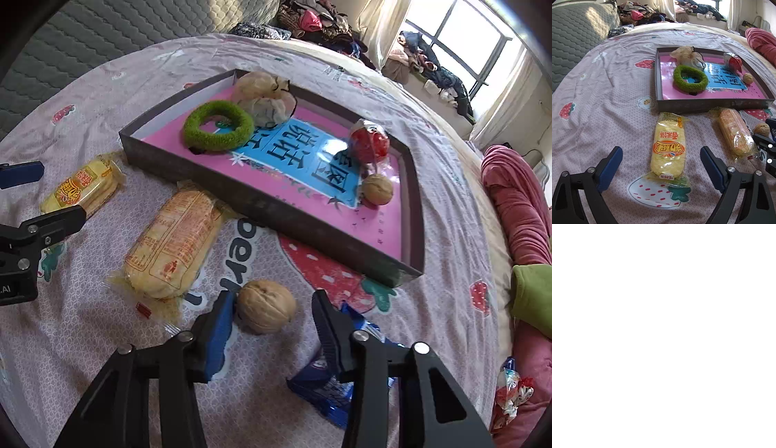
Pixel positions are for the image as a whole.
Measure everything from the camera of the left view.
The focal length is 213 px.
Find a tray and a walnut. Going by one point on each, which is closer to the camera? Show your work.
Tray: at (310, 228), depth ≈ 14.9 cm
Walnut: at (266, 306), depth ≈ 11.0 cm
Compare the depths: 11.0 < 14.9
Closer to the camera: walnut
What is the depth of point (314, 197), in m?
0.189
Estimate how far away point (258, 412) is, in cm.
9.1
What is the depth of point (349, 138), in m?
0.219
